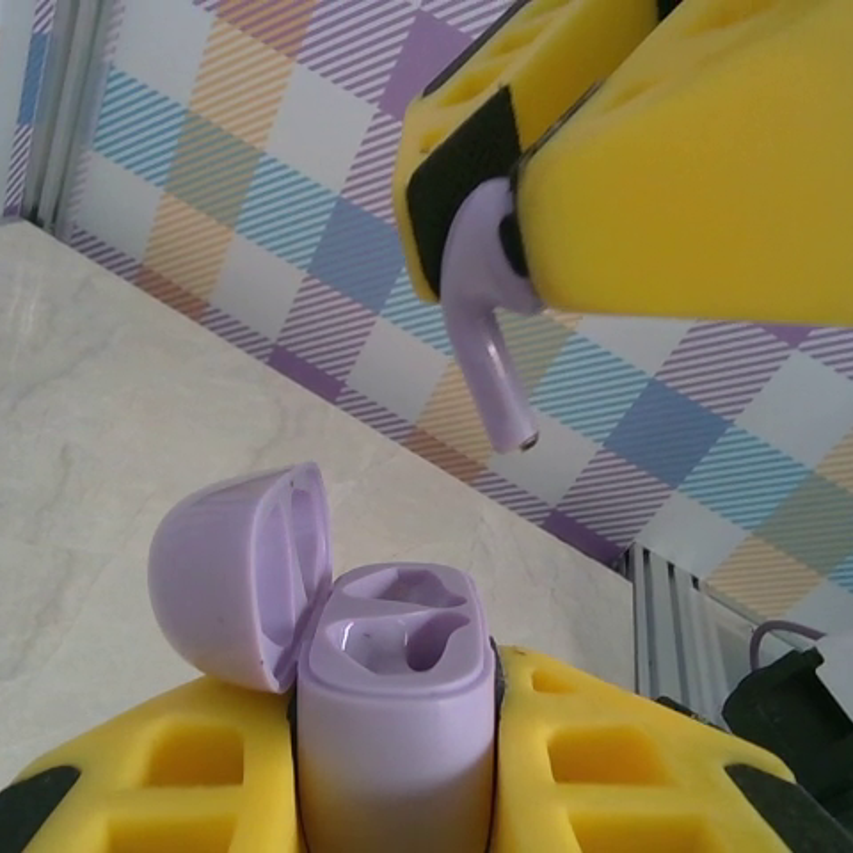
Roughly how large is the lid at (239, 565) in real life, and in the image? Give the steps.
Actual span ≈ 2.2 cm
Opposite edges: (233, 480), (248, 687)
Span in pixels = √((248 - 233)² + (687 - 480)²) = 208 px
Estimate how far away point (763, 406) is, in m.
0.652
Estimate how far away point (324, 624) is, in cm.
7.5
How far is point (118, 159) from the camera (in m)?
0.732
